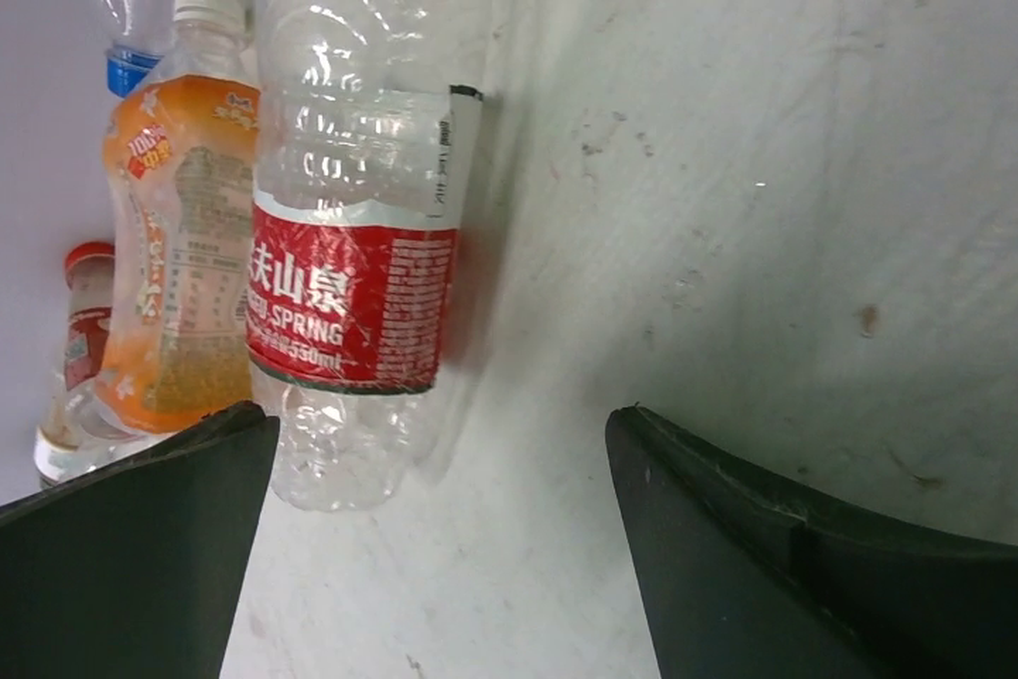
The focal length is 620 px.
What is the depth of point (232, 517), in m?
0.120
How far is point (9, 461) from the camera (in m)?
0.514
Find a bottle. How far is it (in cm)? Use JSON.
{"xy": [368, 62], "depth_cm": 15.7}
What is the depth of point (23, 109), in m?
0.343
